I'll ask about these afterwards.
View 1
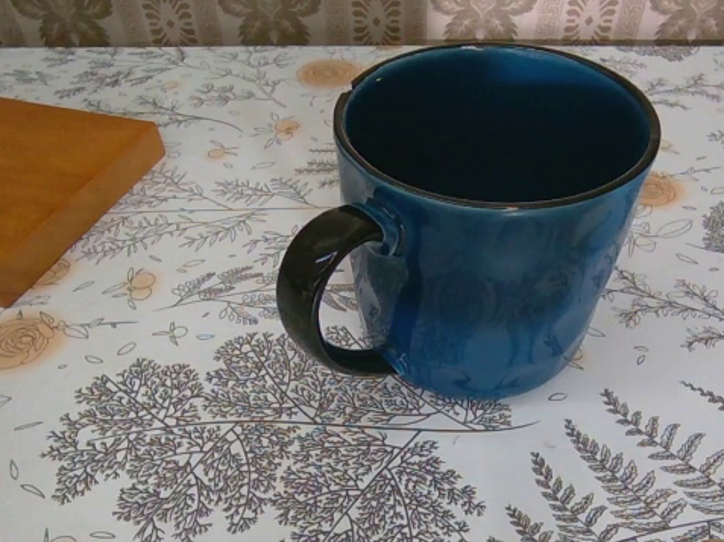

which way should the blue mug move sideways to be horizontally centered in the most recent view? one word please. left
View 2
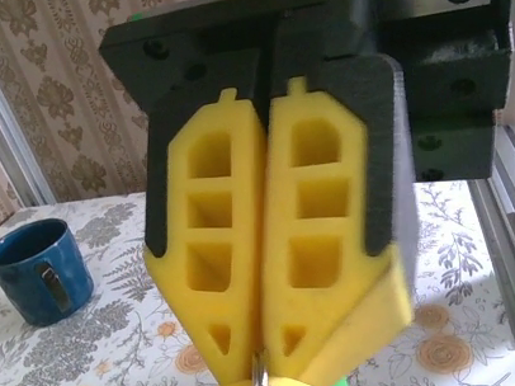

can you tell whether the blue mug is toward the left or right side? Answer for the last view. left
